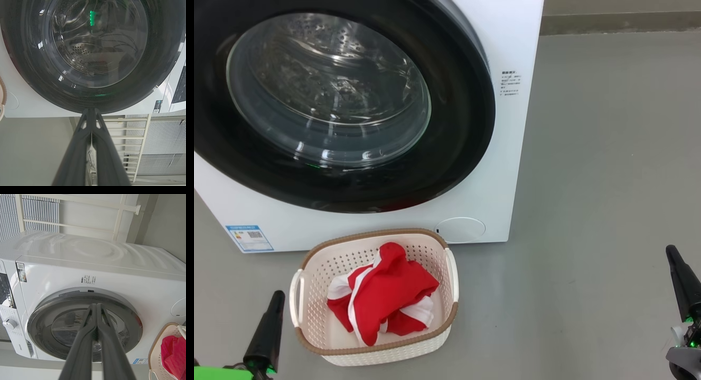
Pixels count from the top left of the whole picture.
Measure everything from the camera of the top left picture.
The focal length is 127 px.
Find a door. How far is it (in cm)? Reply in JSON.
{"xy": [28, 65], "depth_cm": 38.2}
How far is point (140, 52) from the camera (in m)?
0.37
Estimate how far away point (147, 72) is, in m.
0.38
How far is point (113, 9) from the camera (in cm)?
34.5
